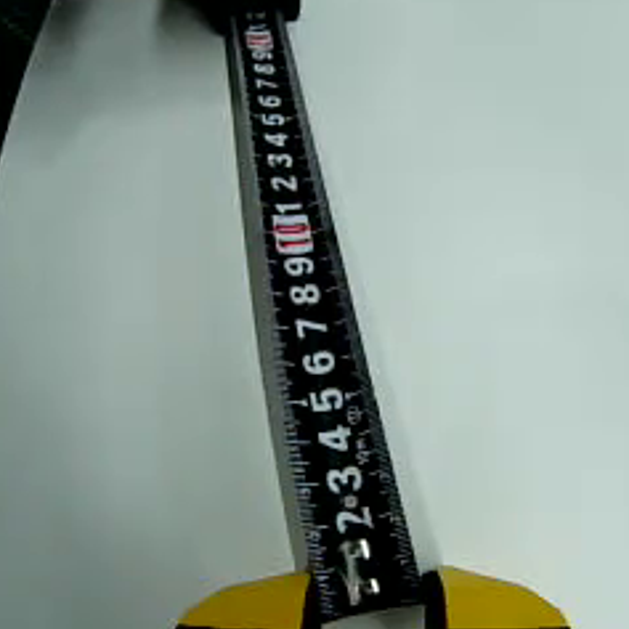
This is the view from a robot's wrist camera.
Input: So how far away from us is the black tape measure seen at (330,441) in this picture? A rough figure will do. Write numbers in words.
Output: Thirteen centimetres
